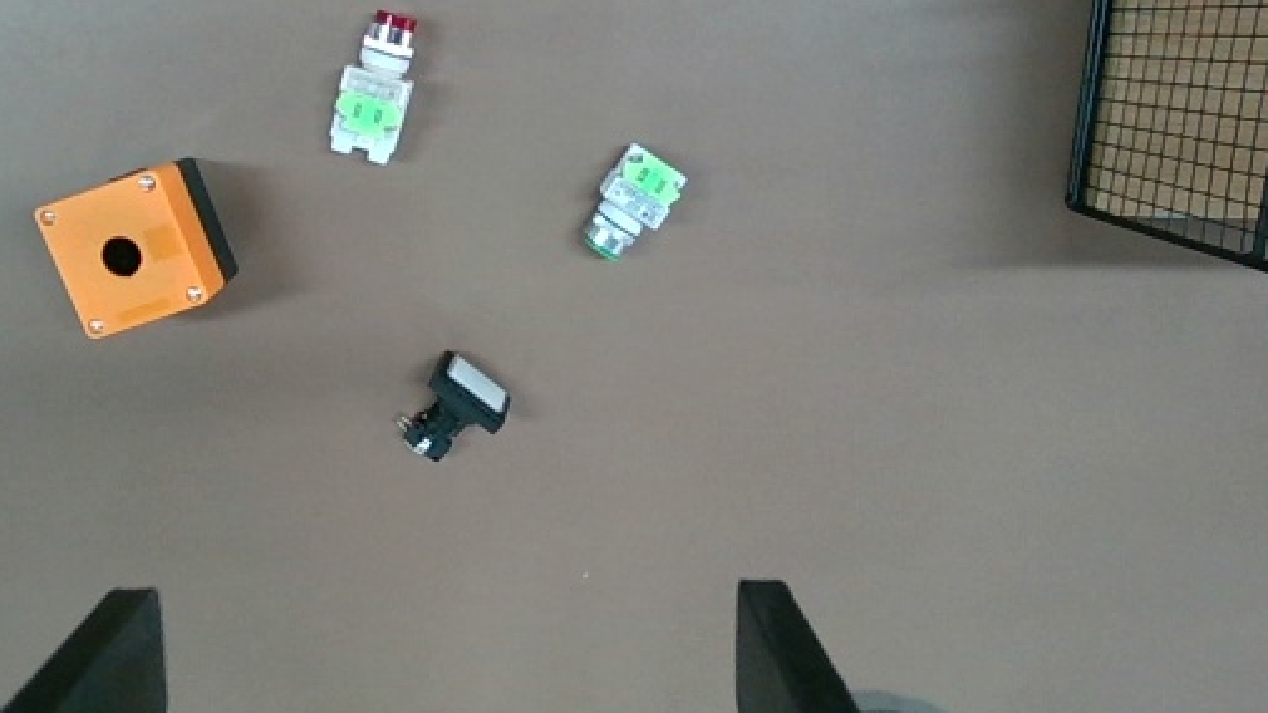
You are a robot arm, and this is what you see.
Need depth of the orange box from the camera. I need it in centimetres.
52 centimeters
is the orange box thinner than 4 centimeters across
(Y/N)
N
